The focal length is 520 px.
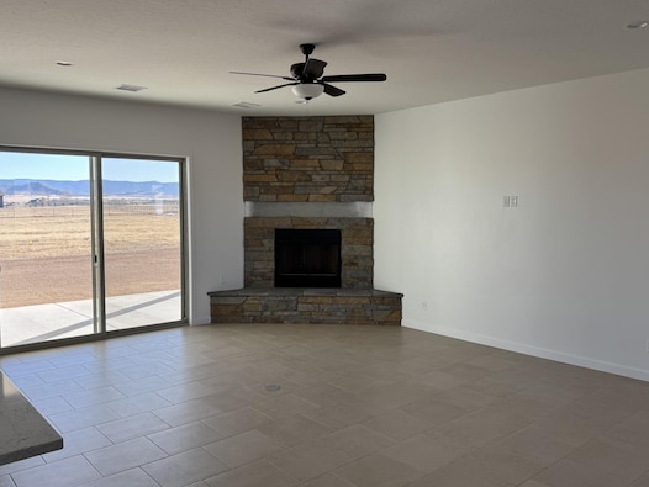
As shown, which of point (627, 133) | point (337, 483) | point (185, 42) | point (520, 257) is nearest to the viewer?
point (337, 483)

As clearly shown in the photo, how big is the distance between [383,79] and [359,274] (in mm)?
3782

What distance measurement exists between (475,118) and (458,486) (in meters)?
4.14

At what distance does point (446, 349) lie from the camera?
5644mm

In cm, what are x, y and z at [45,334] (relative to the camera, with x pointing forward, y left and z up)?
(584, 307, -100)

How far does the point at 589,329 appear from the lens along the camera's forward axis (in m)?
4.96

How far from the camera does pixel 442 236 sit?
6279mm

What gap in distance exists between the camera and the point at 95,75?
4.86 m

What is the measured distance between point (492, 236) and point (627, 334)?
5.39 feet

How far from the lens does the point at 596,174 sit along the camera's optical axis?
4848 mm

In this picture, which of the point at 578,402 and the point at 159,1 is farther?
the point at 578,402

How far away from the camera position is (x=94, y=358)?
5.39m

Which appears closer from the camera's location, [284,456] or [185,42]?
[284,456]

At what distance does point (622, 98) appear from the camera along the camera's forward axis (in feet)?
15.2

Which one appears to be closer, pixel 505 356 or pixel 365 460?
pixel 365 460

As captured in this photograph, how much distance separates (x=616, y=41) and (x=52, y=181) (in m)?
5.58

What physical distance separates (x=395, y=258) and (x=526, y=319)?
193 cm

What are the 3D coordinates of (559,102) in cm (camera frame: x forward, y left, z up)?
(508, -231, 138)

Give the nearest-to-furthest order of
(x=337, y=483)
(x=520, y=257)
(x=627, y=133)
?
(x=337, y=483)
(x=627, y=133)
(x=520, y=257)

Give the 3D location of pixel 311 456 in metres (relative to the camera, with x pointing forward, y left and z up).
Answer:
(3.24, 0.08, -1.32)

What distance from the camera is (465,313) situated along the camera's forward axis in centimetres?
606

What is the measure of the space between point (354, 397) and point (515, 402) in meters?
1.27

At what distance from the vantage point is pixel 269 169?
7.14 m
